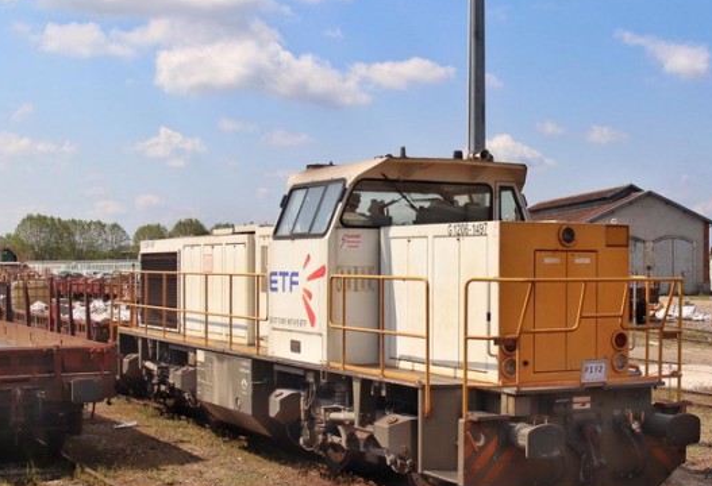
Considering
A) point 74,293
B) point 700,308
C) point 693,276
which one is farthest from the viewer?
point 693,276

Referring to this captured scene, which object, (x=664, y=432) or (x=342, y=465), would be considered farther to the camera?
(x=342, y=465)

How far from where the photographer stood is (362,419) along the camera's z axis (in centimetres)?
883

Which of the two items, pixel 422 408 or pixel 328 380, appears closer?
pixel 422 408

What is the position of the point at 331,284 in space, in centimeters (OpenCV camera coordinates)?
(-24, 41, 928)

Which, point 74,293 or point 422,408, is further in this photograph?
point 74,293

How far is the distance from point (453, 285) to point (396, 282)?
3.07ft

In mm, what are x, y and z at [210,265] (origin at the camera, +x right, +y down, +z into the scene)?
(-2043, 317, 13328)

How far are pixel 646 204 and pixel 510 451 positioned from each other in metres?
45.1

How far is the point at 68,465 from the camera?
427 inches

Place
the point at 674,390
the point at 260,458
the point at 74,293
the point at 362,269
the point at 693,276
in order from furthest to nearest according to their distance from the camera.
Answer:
the point at 693,276 > the point at 74,293 > the point at 674,390 > the point at 260,458 > the point at 362,269

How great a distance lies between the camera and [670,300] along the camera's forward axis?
8.26 meters

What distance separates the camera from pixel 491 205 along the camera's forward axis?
9.49m

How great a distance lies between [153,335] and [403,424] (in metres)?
6.86

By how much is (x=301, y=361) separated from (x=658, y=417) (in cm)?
370

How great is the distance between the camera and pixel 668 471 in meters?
8.23

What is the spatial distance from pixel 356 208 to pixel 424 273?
1095 millimetres

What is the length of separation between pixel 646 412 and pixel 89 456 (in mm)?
6643

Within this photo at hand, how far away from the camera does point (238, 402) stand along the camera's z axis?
11.1 m

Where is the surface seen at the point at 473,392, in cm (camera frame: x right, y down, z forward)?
(101, 129, 797)

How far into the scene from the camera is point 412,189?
939 cm

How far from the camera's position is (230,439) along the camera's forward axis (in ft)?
41.1

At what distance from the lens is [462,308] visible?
8.31 meters
